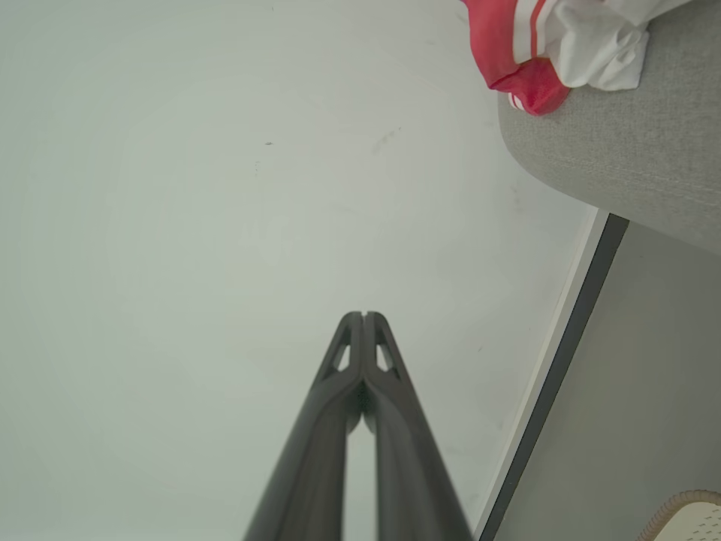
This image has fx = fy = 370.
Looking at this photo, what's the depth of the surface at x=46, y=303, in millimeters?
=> about 620 mm
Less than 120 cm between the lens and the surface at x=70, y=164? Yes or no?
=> yes
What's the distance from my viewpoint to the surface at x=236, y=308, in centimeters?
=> about 64.4 cm
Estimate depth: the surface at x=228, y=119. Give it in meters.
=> about 0.530 m
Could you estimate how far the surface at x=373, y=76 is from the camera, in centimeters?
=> about 51.7 cm
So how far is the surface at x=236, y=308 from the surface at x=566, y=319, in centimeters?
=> about 61.0 cm
